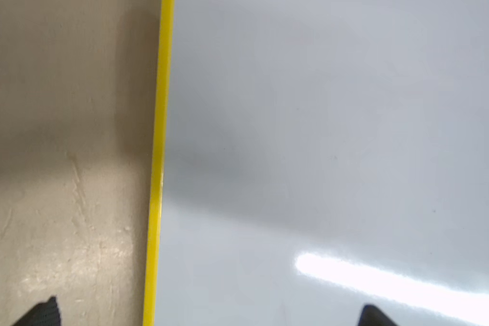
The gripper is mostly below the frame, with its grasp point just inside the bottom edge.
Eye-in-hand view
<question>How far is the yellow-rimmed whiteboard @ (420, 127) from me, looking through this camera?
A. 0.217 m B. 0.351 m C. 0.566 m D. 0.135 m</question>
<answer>D</answer>
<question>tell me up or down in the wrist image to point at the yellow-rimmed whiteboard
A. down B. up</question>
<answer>B</answer>
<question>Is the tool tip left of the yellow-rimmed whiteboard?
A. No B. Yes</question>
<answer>B</answer>
